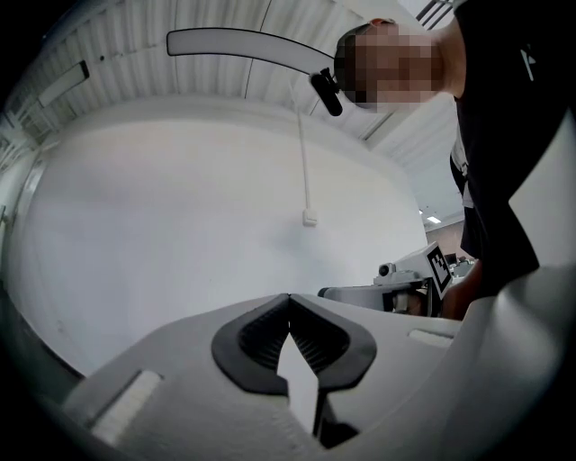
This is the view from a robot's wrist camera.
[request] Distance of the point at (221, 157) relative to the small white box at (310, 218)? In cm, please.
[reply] 71.4 cm or so.
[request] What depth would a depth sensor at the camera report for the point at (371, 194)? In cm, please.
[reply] Its depth is about 123.9 cm.
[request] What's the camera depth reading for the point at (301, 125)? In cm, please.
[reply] Its depth is about 120.5 cm.
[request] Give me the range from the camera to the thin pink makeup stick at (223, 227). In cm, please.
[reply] This photo doesn't show any thin pink makeup stick.
